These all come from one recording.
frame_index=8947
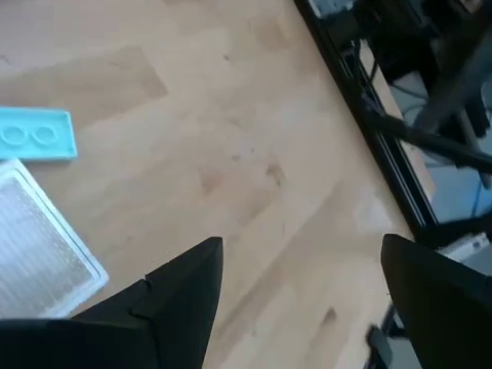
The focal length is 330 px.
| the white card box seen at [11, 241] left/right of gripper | left |
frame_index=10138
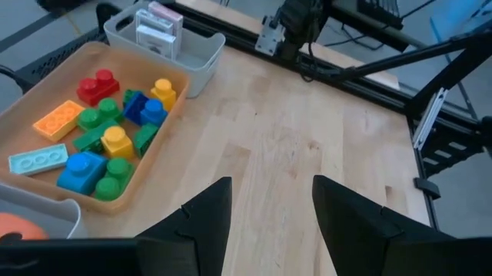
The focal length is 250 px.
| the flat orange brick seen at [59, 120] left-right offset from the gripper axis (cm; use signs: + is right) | -29.7 |
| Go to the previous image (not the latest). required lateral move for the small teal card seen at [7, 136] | left |
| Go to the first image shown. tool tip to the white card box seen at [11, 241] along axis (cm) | 6.2 |
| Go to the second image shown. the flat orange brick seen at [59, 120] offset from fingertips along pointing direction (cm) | 26.3 |
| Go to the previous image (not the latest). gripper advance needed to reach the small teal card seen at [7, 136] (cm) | 9.9 |
